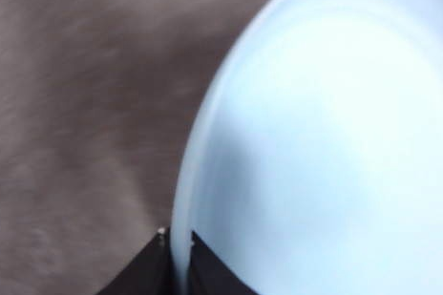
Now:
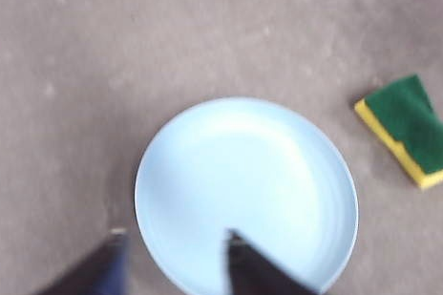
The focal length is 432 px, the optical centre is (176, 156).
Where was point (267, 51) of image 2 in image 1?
out of view
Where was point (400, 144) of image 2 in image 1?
out of view
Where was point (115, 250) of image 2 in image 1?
on the gripper
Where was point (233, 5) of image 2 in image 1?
out of view
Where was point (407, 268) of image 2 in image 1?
out of view
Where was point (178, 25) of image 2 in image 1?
out of view
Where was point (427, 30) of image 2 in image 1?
out of view
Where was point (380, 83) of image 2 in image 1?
out of view
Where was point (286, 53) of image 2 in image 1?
out of view
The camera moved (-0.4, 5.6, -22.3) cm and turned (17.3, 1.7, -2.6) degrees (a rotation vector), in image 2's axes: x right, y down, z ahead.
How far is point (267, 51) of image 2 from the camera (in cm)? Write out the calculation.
Same point in image 1: out of view, so can't triangulate
Depth by eye ≈ 49.6 cm
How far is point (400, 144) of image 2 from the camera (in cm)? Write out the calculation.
Same point in image 1: out of view, so can't triangulate
Depth by eye ≈ 43.1 cm
